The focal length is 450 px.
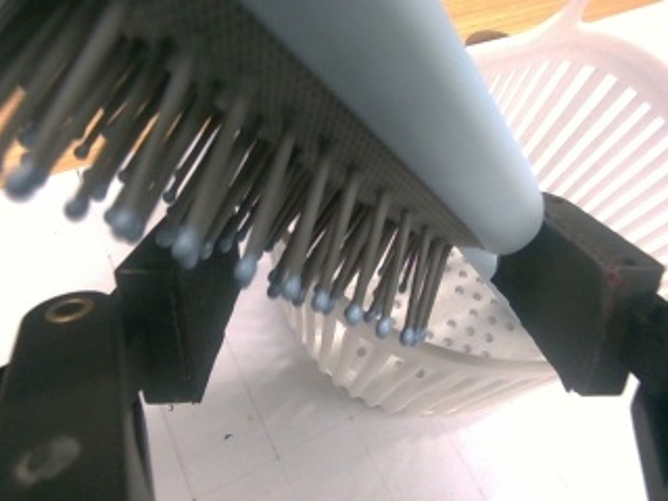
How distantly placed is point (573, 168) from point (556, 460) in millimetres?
115

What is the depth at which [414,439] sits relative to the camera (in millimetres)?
169

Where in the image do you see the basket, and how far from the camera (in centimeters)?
(633, 188), 15.9 centimeters

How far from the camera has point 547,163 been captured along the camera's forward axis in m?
0.184

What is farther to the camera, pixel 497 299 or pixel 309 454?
pixel 497 299

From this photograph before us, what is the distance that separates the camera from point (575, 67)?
15.4 centimetres

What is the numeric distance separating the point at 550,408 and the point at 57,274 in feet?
0.678

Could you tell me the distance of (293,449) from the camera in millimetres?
163

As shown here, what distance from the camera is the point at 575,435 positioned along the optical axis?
0.580ft

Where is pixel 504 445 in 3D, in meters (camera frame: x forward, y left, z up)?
(0.172, -0.066, -0.075)

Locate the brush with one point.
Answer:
(322, 157)

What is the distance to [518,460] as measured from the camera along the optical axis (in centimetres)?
17.0

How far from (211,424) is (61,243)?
0.100 metres

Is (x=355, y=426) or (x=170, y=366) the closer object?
(x=170, y=366)

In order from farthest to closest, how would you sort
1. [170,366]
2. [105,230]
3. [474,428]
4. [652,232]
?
[105,230], [474,428], [652,232], [170,366]

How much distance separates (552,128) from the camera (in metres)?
0.174

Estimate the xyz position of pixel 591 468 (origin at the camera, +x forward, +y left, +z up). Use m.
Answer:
(0.172, -0.100, -0.085)

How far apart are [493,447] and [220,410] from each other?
0.343ft

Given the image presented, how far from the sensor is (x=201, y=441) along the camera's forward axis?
0.161 metres
